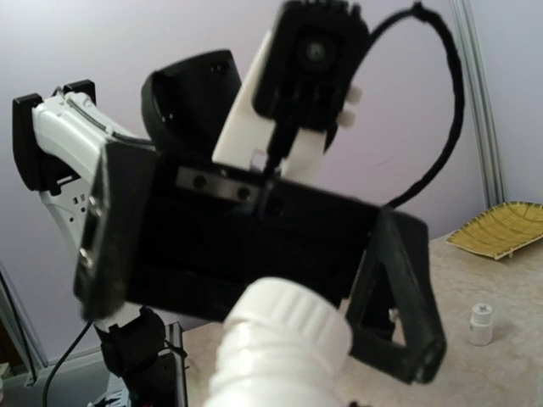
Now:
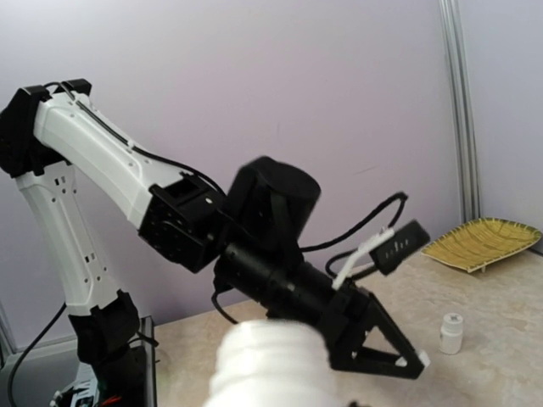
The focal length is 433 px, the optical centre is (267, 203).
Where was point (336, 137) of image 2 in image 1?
[352, 130]
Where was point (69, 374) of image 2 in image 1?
[100, 385]
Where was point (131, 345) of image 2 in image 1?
[159, 353]
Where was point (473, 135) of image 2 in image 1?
[492, 118]
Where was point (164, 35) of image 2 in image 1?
[171, 41]
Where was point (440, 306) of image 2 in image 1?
[469, 296]
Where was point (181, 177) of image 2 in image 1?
moved
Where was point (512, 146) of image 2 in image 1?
[533, 127]
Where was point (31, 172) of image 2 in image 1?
[48, 192]
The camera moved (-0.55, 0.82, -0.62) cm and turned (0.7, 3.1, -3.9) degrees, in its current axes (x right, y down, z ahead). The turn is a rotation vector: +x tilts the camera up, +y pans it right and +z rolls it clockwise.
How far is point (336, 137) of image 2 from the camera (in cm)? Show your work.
In image 1: (352, 130)
Lens distortion: small
Corrected for the turn = (352, 130) rotated by (-0.7, -3.1, 3.9) degrees = (332, 141)
Parallax in x = 332 - 336 = -4 px, too small to triangulate
Depth by eye ≈ 83.7 cm
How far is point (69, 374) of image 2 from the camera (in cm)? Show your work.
In image 1: (100, 385)
Lens distortion: too large to triangulate
Depth by eye ≈ 64.9 cm
